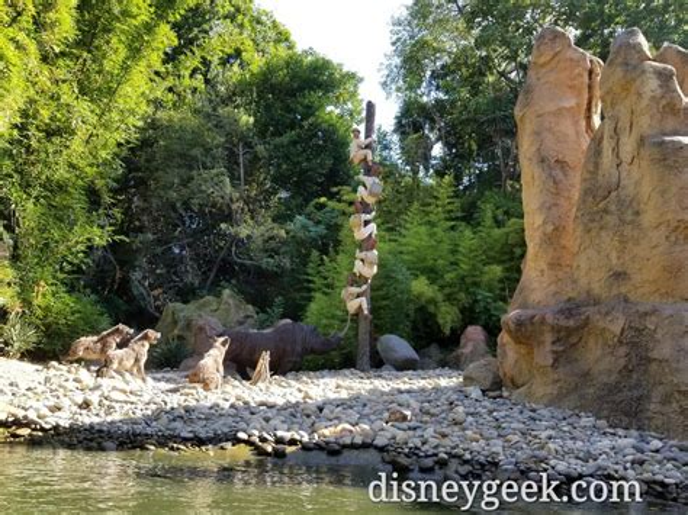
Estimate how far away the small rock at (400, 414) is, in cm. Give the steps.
Edges: (387, 415), (411, 415)
True size: about 20.2 cm
Size in the image = 411 - 387 = 24 px
Focal length: about 730 px
Depth = focal length * true size / size in the image = 730 * 20.2 / 24 = 614.4 cm
